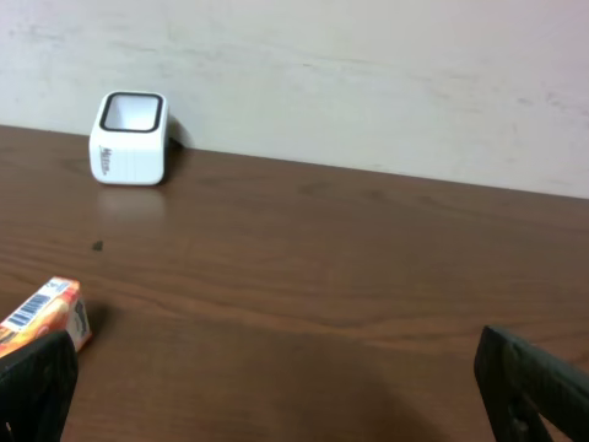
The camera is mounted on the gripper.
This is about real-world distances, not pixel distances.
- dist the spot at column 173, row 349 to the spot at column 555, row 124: 54 centimeters
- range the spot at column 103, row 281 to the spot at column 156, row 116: 24 centimeters
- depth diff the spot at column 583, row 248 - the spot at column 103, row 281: 14 centimeters
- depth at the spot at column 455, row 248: 45 centimeters
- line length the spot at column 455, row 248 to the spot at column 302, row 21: 33 centimeters
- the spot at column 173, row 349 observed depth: 29 centimeters
